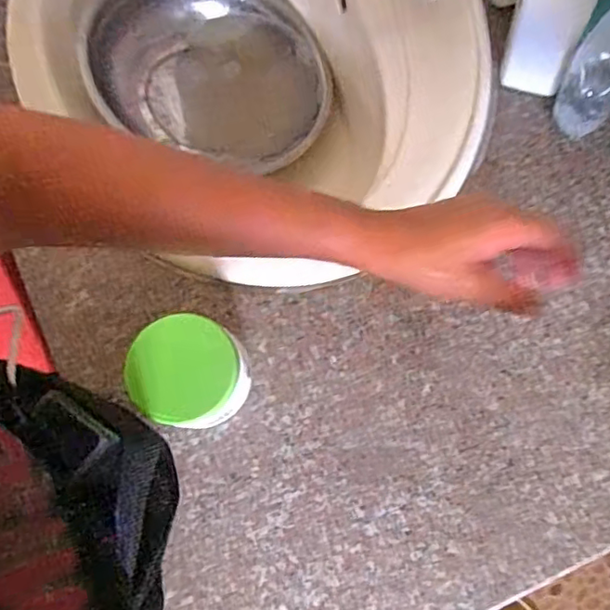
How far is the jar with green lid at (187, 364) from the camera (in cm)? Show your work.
Edges: (122, 376), (250, 377)
Physical size ≈ 11.3 cm
Size in the image = √((250 − 122)² + (377 − 376)²) = 128 px
Focal length ≈ 580 px
Distance from the camera = focal length × physical size / size in the image = 580 × 11.3 / 128 = 51.2 cm
